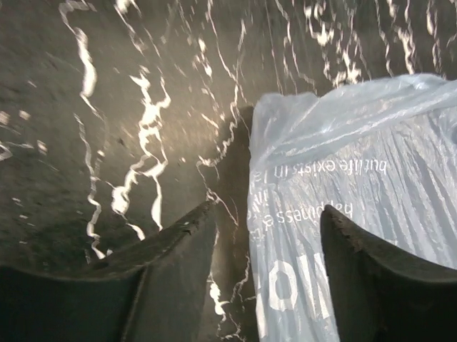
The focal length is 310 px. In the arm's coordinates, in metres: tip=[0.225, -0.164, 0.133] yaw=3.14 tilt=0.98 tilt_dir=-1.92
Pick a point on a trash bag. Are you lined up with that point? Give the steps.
Trash bag: pixel (355, 149)
Spot straight below the gripper: (200, 197)
Error right in the picture ≈ 0.119 m
Error up in the picture ≈ 0.041 m
Picture right, in the arm's axes = (cos(yaw), sin(yaw)) = (cos(3.14), sin(3.14)) = (-1.000, 0.002)
Picture up, in the arm's axes = (-sin(yaw), cos(yaw)) = (-0.002, -1.000)
Move = error right × picture right + error up × picture up = 0.119 × (-1.000, 0.002) + 0.041 × (-0.002, -1.000) = (-0.119, -0.041) m
New position = tip + move = (0.225, -0.164) + (-0.119, -0.041) = (0.106, -0.205) m
Distance to move = √((-0.119)² + (-0.041)²) = 0.126 m
Lined up (within 0.02 m)? 0.126 ≥ 0.02, so no
